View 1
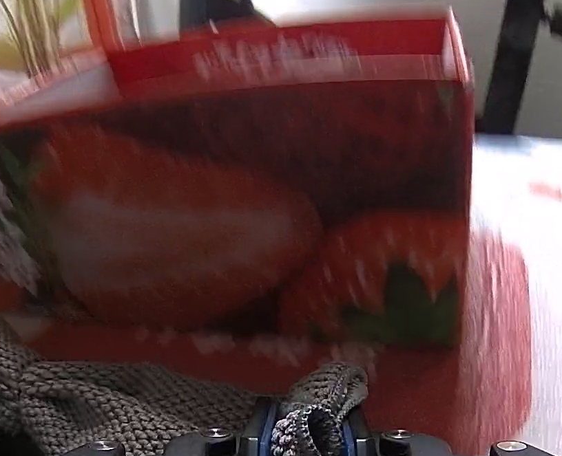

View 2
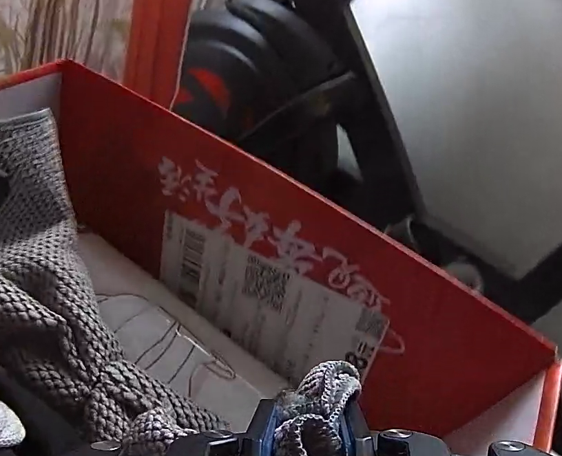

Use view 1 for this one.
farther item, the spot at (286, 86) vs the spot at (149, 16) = spot at (149, 16)
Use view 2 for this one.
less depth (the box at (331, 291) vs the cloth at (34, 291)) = cloth
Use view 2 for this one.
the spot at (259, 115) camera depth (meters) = 0.787
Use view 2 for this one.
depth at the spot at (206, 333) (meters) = 0.239
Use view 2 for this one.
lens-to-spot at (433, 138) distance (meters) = 0.939
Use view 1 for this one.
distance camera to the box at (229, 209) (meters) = 0.215
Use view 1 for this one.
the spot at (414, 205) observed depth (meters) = 0.190
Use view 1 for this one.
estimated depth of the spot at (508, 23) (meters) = 0.701
